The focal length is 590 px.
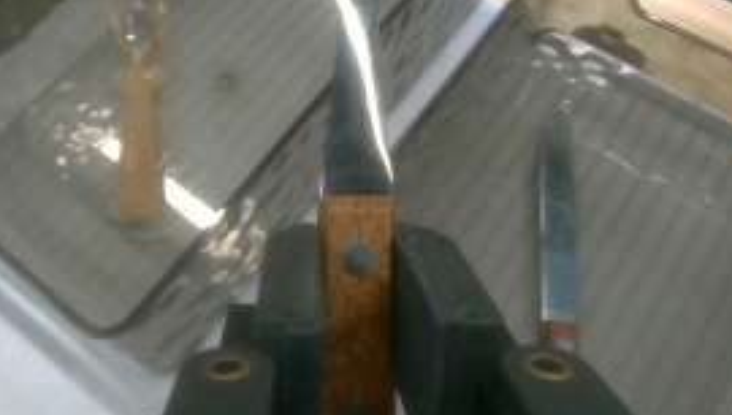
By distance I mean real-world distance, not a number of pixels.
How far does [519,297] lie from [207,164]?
0.498 feet

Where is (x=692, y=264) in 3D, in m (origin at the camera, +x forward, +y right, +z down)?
(0.269, 0.140, 0.025)

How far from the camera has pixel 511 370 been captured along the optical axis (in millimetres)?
70

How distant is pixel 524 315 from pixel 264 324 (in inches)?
7.89

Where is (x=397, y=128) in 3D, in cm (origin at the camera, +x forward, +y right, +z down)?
(28.7, 1.4, -3.7)

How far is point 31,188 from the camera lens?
0.853 feet

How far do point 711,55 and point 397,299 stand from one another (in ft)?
0.861

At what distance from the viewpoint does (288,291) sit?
3.09 inches

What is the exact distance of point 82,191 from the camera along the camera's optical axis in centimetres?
26.2

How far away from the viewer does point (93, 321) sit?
9.32 inches

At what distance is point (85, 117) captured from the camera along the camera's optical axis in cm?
27.8

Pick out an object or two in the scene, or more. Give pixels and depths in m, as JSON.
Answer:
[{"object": "small spoon", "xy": [139, 136], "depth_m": 0.261}, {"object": "knife", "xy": [557, 231], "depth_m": 0.268}, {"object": "fork", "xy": [353, 177], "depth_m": 0.090}]

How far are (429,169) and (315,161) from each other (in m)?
0.066

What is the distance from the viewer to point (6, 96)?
265mm

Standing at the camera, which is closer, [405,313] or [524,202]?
[405,313]

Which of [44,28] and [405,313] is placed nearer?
[405,313]

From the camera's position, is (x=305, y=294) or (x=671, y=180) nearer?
(x=305, y=294)

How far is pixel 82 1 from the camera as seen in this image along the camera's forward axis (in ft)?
0.919
